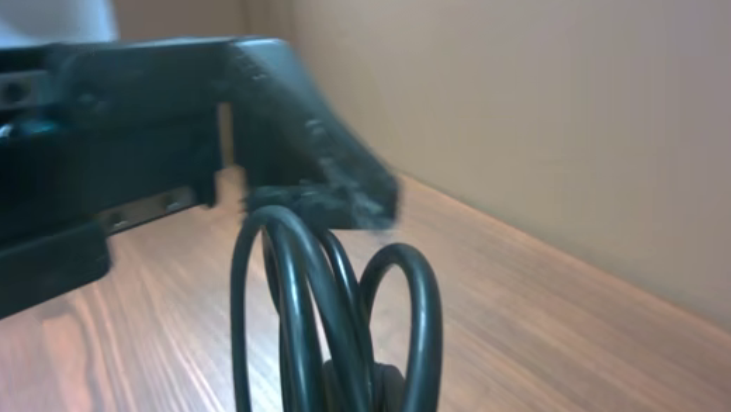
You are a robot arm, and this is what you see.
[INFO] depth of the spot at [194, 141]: 17 cm
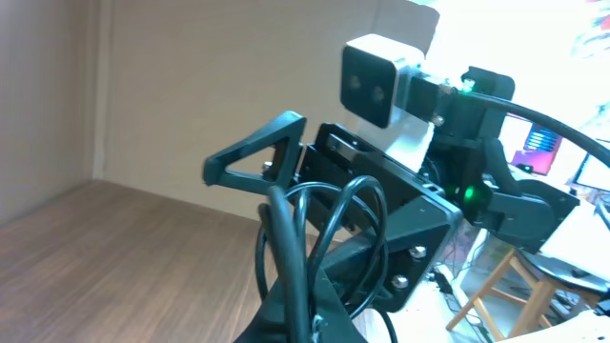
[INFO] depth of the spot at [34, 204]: 70 cm
